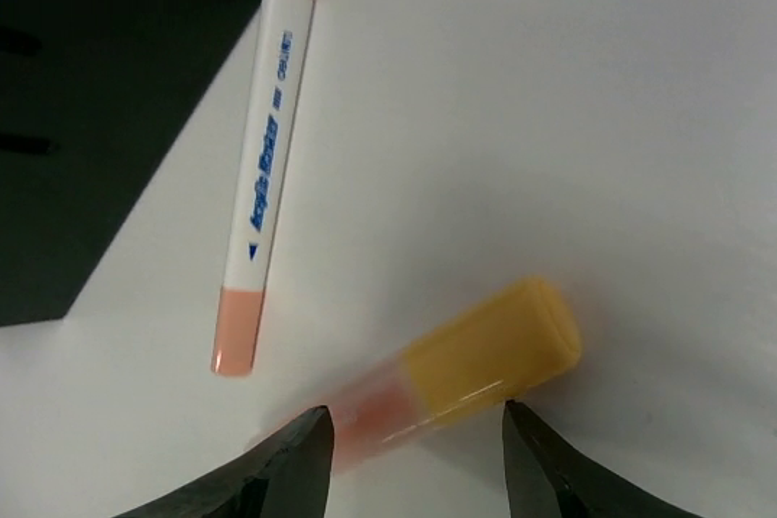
Figure out whether the pink marker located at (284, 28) lies left or right of the hand.
Answer:
left
Tool tip moves 7 inches along its heading. Still short of the pink marker afterwards? Write 1 for yes and 0 for no.
Answer:
0
